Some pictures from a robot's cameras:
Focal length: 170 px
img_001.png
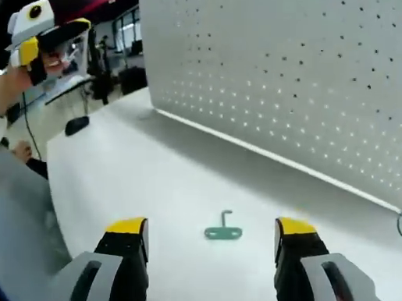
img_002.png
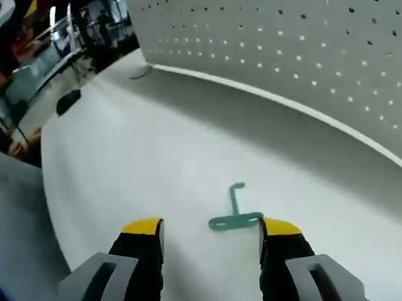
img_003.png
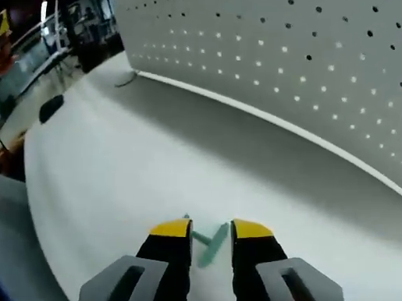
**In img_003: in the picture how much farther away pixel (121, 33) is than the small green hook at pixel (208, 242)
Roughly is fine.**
118mm

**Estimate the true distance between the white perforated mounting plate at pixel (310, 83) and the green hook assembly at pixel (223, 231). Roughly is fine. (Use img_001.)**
222mm

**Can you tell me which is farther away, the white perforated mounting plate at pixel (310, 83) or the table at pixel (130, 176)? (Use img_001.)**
the table

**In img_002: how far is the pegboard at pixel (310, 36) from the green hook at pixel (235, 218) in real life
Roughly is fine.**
197mm

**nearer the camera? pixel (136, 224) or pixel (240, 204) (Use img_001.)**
pixel (136, 224)

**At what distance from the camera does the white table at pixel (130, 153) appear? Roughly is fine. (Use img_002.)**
206mm

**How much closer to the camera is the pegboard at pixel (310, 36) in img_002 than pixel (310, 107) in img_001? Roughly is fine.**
80mm

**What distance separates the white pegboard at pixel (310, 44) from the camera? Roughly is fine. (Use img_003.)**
102mm

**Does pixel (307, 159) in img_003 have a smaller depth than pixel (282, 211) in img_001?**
yes

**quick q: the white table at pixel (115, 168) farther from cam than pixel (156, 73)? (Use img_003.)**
no

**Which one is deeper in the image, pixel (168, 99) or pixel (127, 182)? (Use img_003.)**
pixel (168, 99)

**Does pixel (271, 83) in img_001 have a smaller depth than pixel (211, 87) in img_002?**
yes

